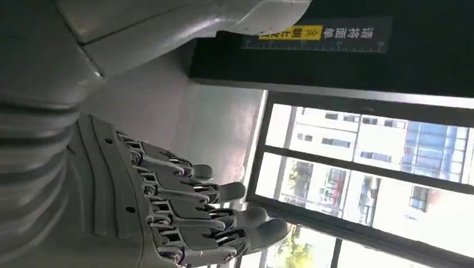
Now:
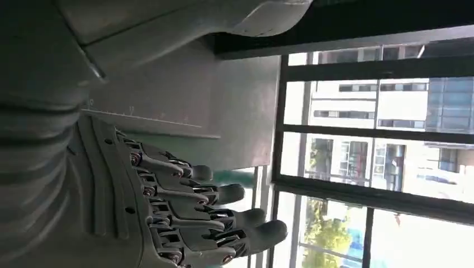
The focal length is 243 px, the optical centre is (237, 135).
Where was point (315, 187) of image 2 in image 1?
[289, 212]
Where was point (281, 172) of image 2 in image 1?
[257, 193]
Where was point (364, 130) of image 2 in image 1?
[342, 162]
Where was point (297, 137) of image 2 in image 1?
[277, 159]
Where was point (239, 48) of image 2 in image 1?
[213, 76]
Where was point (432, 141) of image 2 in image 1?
[405, 178]
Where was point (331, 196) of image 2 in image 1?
[303, 223]
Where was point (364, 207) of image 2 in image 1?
[333, 238]
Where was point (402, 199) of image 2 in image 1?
[371, 234]
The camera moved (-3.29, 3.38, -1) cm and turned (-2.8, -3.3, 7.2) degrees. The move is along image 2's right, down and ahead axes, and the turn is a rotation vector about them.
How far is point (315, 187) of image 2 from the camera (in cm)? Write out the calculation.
In image 1: (289, 212)
Lens distortion: small
Corrected for the turn = (289, 212) rotated by (2.8, 3.3, -7.2) degrees = (312, 192)
Disparity in y = 192 − 187 = 5 px, too small to triangulate
Depth by eye ≈ 233.0 cm
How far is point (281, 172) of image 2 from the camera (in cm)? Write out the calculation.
In image 1: (257, 193)
Lens distortion: small
Corrected for the turn = (257, 193) rotated by (2.8, 3.3, -7.2) degrees = (277, 177)
Disparity in y = 177 − 172 = 5 px, too small to triangulate
Depth by eye ≈ 250.7 cm
